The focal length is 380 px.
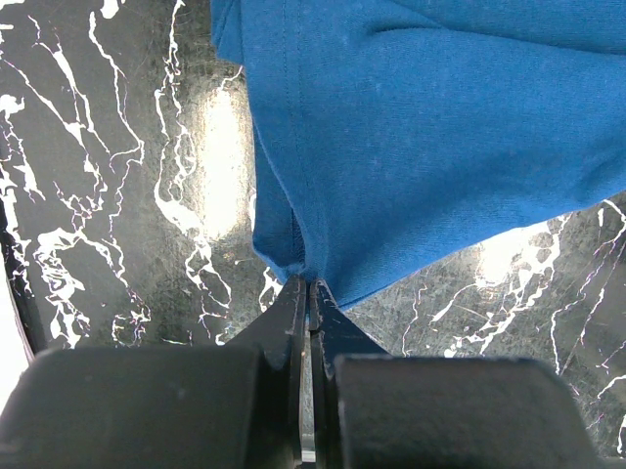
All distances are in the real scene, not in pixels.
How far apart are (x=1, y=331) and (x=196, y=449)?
11.68 inches

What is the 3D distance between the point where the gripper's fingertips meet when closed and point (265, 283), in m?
0.10

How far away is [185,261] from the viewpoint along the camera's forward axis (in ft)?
0.77

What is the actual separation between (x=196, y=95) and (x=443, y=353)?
0.23m

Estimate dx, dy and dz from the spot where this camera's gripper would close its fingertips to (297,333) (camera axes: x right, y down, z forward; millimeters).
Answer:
(-2, 3, -59)

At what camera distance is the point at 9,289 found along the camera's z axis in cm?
23.8

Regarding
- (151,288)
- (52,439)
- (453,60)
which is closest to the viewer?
(52,439)

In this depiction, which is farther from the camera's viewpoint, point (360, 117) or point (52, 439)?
point (360, 117)

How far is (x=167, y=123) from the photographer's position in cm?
20.3

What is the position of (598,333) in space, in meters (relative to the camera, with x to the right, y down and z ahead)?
(0.193, 0.065, 0.257)

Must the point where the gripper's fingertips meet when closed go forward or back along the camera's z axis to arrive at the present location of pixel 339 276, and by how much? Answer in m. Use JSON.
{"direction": "forward", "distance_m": 0.047}

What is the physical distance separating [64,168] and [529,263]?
0.28 m

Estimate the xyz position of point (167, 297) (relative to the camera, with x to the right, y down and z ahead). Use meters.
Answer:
(-0.095, 0.039, 0.246)

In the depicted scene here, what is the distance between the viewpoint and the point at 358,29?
17.8 centimetres

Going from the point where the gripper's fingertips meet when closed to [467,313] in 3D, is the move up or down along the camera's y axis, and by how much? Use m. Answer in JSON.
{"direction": "down", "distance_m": 0.030}

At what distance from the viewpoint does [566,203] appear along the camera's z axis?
20.3cm

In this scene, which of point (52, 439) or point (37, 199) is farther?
point (37, 199)

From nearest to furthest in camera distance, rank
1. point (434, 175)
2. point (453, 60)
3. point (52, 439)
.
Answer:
point (52, 439) < point (453, 60) < point (434, 175)

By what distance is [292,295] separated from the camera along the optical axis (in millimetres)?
118

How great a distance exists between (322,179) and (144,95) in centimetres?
10.3

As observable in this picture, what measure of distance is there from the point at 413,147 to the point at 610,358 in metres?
0.21

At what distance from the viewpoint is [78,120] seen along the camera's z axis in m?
0.20

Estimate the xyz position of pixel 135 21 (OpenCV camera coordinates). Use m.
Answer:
(-0.087, -0.105, 0.184)

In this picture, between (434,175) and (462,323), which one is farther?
(462,323)

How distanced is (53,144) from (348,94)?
0.16 metres

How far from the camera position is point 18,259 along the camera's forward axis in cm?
23.6

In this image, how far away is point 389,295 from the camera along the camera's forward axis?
0.804 ft
